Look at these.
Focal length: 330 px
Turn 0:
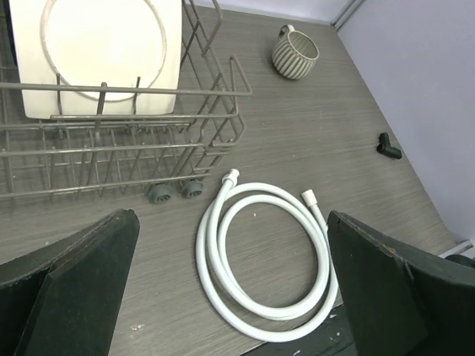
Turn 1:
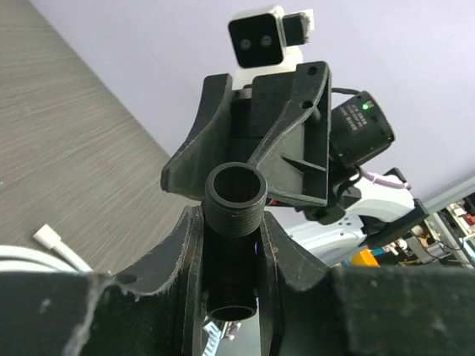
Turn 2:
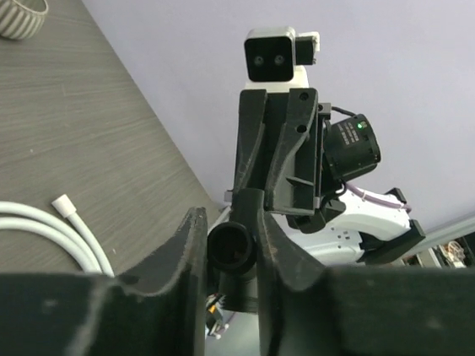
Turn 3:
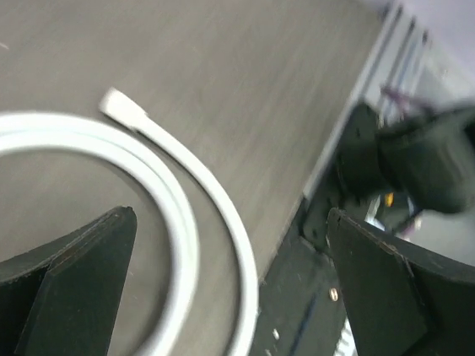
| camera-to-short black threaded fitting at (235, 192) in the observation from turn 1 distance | 0.12m |
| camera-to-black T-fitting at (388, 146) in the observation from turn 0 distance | 0.81m |
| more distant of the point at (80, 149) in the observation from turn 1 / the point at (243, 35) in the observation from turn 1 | the point at (80, 149) in the observation from turn 1 |
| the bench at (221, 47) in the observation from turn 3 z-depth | 0.35m |
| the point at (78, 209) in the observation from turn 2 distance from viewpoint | 0.50m |
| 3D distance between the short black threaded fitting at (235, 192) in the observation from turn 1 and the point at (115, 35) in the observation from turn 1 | 0.77m |
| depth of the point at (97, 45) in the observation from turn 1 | 0.77m |
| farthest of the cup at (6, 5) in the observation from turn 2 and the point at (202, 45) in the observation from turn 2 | the point at (202, 45) in the observation from turn 2 |
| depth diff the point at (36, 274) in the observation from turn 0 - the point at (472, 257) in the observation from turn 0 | -0.71m |
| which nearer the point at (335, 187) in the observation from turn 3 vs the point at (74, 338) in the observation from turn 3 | the point at (74, 338) in the observation from turn 3 |
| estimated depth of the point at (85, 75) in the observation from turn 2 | 0.67m |
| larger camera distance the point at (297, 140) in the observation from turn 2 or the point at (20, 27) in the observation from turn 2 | the point at (20, 27) in the observation from turn 2 |
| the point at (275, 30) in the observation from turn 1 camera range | 0.26m |
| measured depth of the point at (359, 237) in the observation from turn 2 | 0.56m |
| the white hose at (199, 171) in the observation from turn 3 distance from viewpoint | 0.30m |
